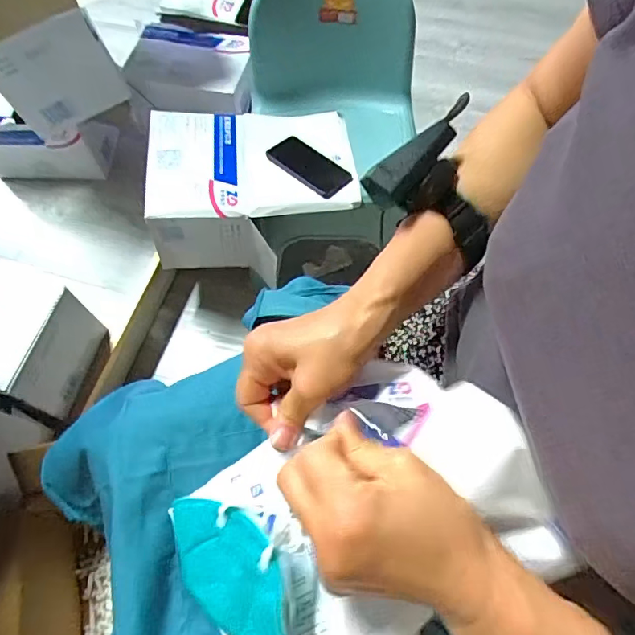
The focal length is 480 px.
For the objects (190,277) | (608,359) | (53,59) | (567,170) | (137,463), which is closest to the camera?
(608,359)

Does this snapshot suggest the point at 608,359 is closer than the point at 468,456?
Yes

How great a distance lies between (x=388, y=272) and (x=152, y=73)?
0.823 m

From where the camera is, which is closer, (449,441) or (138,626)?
(449,441)

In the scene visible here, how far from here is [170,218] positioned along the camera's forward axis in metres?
0.804

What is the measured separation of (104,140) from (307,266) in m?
0.493

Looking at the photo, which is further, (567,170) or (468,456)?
(468,456)

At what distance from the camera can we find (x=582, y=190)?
0.209 m

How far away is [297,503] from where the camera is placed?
24.9cm

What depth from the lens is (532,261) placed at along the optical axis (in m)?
0.224

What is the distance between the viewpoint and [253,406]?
1.131ft

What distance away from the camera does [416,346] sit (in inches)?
17.58

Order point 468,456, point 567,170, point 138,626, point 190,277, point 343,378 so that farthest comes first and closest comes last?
point 190,277
point 138,626
point 343,378
point 468,456
point 567,170

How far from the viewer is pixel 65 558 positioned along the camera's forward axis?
2.771 feet

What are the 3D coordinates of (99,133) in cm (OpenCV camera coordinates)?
(-42.8, -36.0, 93.7)

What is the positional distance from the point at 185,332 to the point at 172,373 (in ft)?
0.313

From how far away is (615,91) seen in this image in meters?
0.201

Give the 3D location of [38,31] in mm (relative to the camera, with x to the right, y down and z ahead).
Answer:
(-410, -419, 701)

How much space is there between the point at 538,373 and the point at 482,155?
0.181 metres

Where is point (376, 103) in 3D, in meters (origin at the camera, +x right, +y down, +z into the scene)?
(0.119, -0.430, 0.959)

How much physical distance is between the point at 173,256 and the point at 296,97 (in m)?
0.426

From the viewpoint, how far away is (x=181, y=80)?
97.6 centimetres

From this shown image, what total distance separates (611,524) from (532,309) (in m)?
0.097
